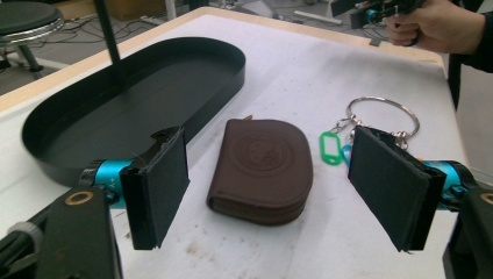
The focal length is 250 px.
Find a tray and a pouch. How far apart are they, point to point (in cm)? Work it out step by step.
Tray: pixel (133, 99), depth ≈ 32.9 cm
Pouch: pixel (262, 169), depth ≈ 21.9 cm
Offset across the image ≈ 18.0 cm
Depth offset = 32.9 - 21.9 = 11.0 cm
Distance = sqrt(offset across the image^2 + depth offset^2) = sqrt(18.0^2 + 11.0^2) = 21.1 cm
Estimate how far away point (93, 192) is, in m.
0.068
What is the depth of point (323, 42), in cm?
50.1
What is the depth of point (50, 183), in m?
0.229
